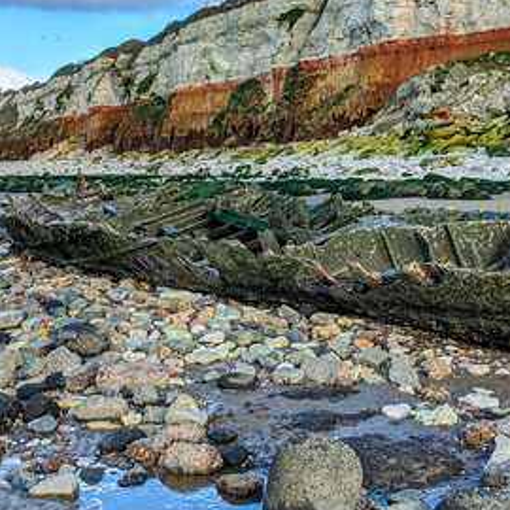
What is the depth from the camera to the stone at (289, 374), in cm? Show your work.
Edges: (270, 374), (304, 374)
Real size parallel to the image plane ~ 22.7 cm
Apparent size = 304 - 270 = 34 px
Focal length ~ 640 px
Depth = focal length * real size / apparent size = 640 * 22.7 / 34 = 427.3 cm
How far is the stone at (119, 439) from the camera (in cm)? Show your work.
Edges: (99, 452), (143, 431)
Real size parallel to the image plane ~ 25.4 cm
Apparent size = sqrt((143 - 99)**2 + (452 - 431)**2) = 49 px
Depth = focal length * real size / apparent size = 640 * 25.4 / 49 = 331.8 cm
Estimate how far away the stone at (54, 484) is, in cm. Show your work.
Edges: (28, 490), (79, 489)
Real size parallel to the image plane ~ 23.4 cm
Apparent size = sqrt((79 - 28)**2 + (490 - 489)**2) = 51 px
Depth = focal length * real size / apparent size = 640 * 23.4 / 51 = 293.6 cm
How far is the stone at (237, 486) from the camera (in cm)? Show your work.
Edges: (216, 487), (263, 484)
Real size parallel to the image plane ~ 21.6 cm
Apparent size = sqrt((263 - 216)**2 + (487 - 484)**2) = 47 px
Depth = focal length * real size / apparent size = 640 * 21.6 / 47 = 294.1 cm
